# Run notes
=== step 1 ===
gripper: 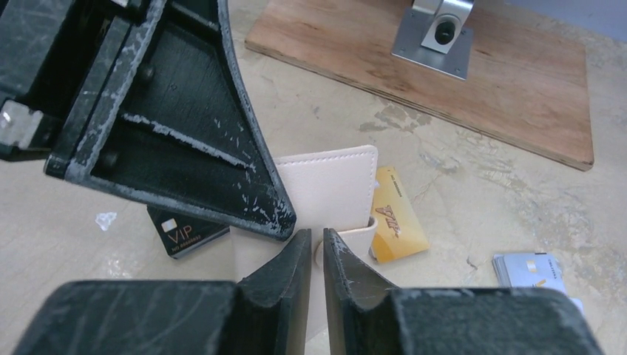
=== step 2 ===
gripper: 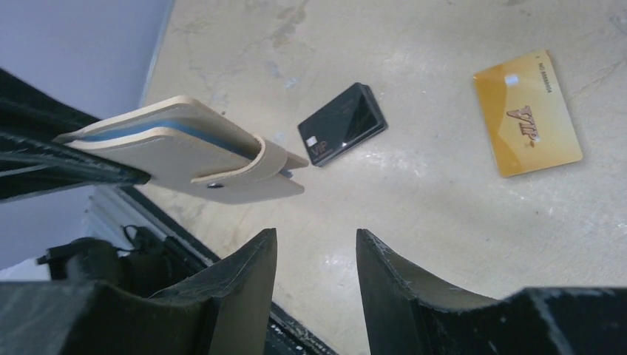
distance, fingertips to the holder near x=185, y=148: 2.7 inches
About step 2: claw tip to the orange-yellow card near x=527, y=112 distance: 8.2 inches
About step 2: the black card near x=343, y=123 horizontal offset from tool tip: 1.1 inches right
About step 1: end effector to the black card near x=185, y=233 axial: 2.9 inches
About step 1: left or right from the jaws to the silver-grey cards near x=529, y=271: Right
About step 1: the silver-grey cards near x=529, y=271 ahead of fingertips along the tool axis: 2.5 inches
